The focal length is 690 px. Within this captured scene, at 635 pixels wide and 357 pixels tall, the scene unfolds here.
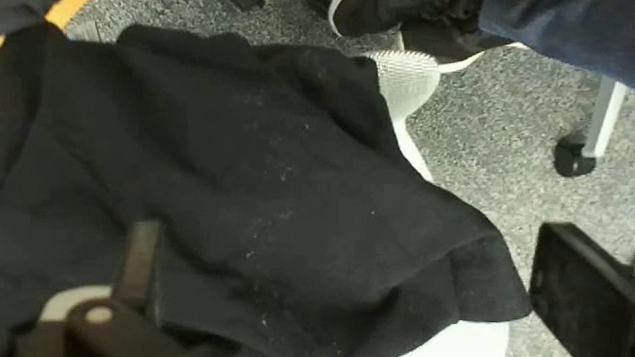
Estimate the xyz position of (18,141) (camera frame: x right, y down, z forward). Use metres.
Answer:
(-0.147, -0.018, 0.325)

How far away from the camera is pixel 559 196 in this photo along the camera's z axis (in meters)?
1.466

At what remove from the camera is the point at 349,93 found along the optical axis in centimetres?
39.7

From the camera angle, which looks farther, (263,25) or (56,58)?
(263,25)

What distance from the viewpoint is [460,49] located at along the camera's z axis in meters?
1.076

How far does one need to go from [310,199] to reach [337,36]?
93.7 cm

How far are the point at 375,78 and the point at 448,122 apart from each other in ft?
3.236

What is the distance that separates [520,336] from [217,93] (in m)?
1.277

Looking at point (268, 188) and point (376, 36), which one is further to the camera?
point (376, 36)

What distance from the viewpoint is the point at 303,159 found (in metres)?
0.341

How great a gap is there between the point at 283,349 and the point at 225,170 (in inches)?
3.66

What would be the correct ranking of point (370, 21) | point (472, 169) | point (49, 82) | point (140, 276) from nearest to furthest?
point (140, 276) < point (49, 82) < point (370, 21) < point (472, 169)

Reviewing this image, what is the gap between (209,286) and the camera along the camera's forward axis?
324 millimetres

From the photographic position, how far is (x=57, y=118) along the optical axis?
0.315 metres

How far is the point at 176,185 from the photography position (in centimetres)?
31.6

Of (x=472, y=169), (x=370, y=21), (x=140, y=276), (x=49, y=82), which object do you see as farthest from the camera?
(x=472, y=169)

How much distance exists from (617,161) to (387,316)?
1.232 m

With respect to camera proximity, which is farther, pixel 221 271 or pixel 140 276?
pixel 221 271

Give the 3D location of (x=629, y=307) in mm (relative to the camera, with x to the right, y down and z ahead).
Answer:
(56, 23, 135)

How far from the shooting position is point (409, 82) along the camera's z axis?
480 mm

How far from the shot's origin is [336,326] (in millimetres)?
374

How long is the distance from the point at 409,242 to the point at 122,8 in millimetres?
887

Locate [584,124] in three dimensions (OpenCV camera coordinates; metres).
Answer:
(0.525, -0.110, 1.467)
